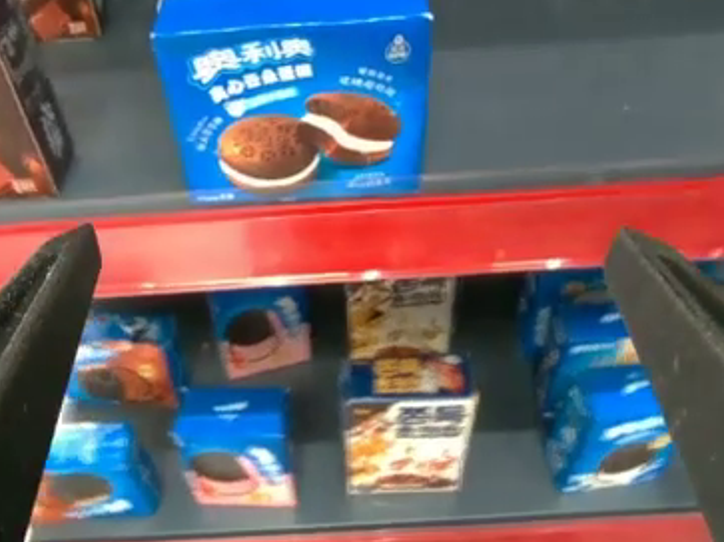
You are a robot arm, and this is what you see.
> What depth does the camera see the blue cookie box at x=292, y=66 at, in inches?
10.7 in
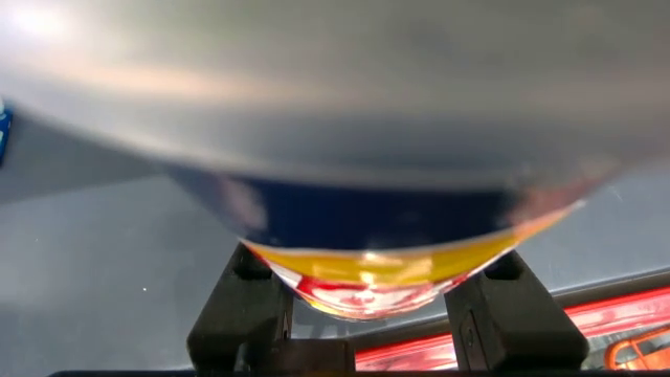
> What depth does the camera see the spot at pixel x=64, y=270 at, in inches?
7.9 in
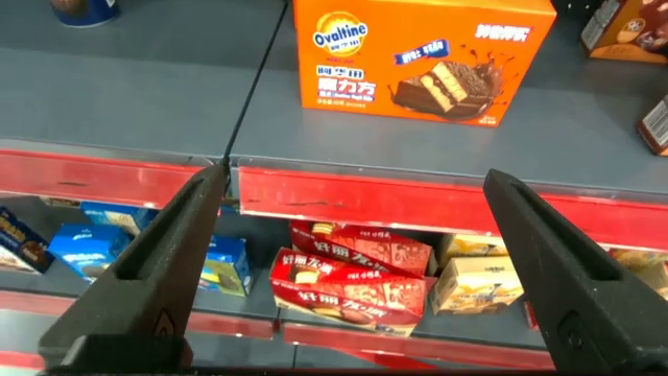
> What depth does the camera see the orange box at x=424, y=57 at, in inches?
9.8 in
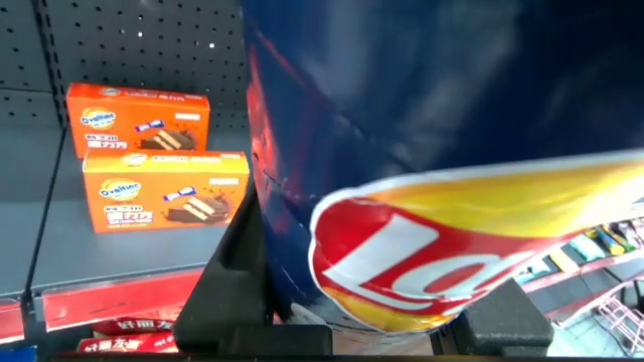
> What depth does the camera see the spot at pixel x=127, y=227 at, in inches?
15.5 in
